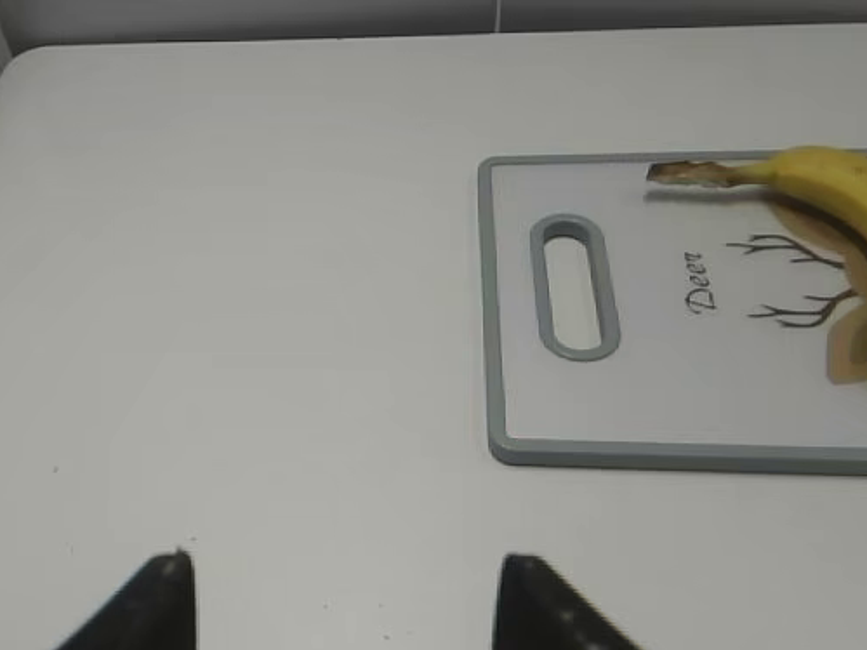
As pictured, are the gripper fingers to the left or the right of the deer-printed cutting board @ (730, 357)?

left

fingertips short of the deer-printed cutting board @ (730, 357) after moving the gripper 6 inches forward?

yep

